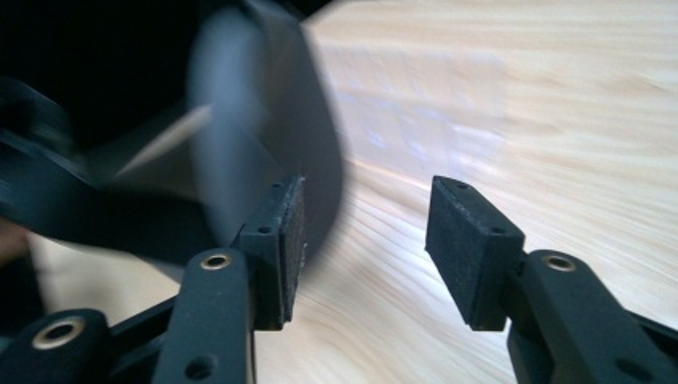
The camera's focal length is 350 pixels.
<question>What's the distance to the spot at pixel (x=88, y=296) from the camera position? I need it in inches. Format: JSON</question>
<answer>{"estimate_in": 11.7}</answer>
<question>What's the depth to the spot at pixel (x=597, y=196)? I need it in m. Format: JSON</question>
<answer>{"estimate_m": 0.208}</answer>
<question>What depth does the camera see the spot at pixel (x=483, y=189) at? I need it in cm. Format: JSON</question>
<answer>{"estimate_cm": 23.8}</answer>
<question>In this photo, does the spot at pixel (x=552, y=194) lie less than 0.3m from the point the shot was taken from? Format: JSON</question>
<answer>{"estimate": true}</answer>
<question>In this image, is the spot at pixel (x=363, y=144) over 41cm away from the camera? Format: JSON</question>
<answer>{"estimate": false}</answer>
